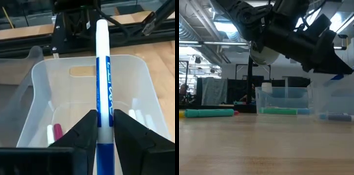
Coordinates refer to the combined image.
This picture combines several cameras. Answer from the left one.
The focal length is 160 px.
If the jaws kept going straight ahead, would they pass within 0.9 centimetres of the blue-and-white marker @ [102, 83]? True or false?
false
